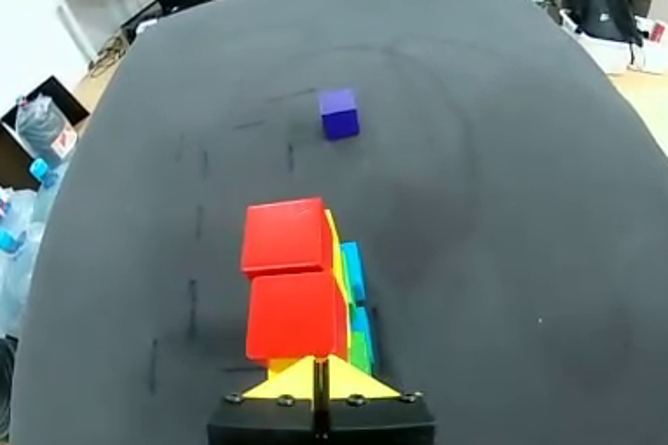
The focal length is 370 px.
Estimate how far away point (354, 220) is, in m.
0.275
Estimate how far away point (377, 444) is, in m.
0.069
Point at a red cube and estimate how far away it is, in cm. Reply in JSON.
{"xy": [288, 239], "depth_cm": 13.5}
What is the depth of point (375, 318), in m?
0.231
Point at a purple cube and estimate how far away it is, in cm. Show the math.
Pixel: (339, 103)
Edge pixels: (335, 91), (342, 136)
Size in the image = sqrt((342 - 335)**2 + (136 - 91)**2) = 46 px
True size ~ 4.1 cm
Distance = focal length * true size / size in the image = 370 * 4.1 / 46 = 33.0 cm
